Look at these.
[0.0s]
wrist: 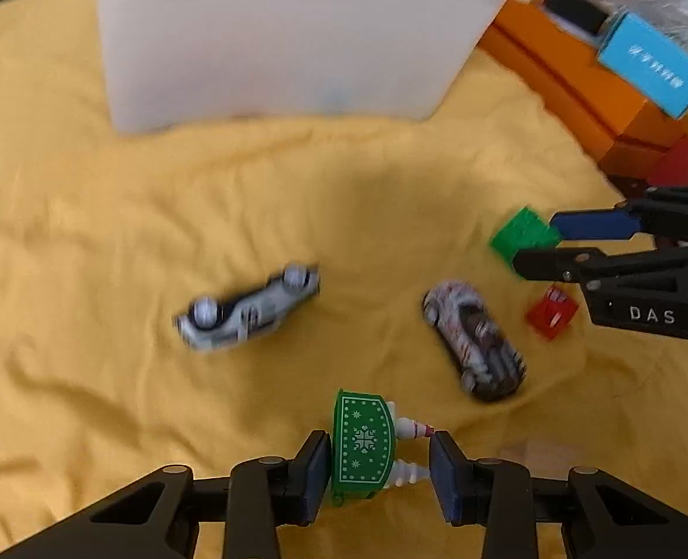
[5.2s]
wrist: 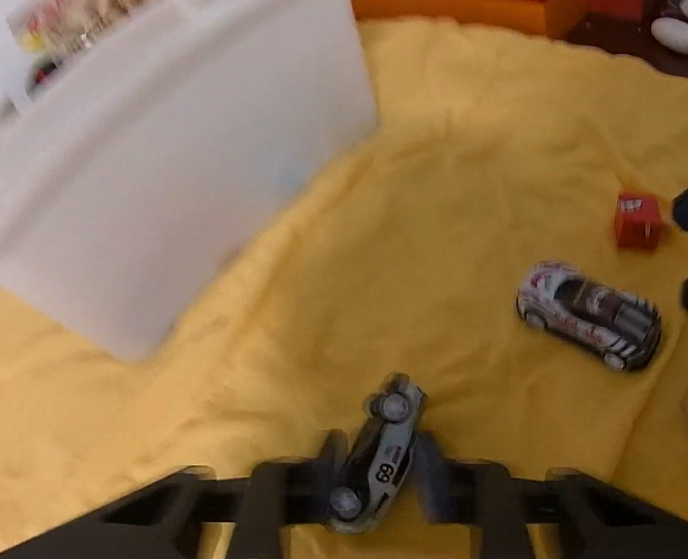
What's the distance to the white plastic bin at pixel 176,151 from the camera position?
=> 196 mm
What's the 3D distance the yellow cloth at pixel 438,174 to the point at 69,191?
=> 189 mm
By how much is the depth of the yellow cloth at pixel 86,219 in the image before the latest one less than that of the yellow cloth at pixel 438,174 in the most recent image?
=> 43 mm
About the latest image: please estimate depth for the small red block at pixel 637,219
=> 166 mm
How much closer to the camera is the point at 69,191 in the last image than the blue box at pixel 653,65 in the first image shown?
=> 127 mm
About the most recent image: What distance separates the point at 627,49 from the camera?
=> 297 mm
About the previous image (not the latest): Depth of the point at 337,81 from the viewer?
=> 268 mm
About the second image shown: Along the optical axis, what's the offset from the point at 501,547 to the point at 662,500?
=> 53 mm
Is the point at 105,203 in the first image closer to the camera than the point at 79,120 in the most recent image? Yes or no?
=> no
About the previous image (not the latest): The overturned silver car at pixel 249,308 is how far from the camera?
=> 168 mm
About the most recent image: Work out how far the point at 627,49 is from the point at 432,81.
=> 201 mm
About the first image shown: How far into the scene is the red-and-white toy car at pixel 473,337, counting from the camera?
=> 192 mm
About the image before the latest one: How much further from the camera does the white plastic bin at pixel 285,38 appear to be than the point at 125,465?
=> 91 mm
